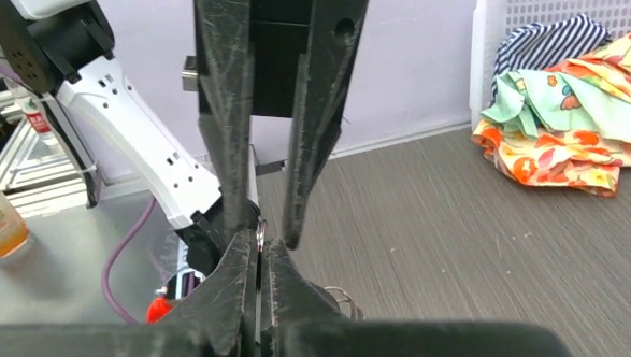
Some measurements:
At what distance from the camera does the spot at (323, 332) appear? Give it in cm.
3.5 cm
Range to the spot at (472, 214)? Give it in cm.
64.6 cm
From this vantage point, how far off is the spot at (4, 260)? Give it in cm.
71.3 cm
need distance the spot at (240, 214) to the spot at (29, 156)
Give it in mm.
997 mm
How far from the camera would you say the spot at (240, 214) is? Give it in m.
0.164 m
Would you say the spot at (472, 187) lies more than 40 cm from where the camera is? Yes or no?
yes
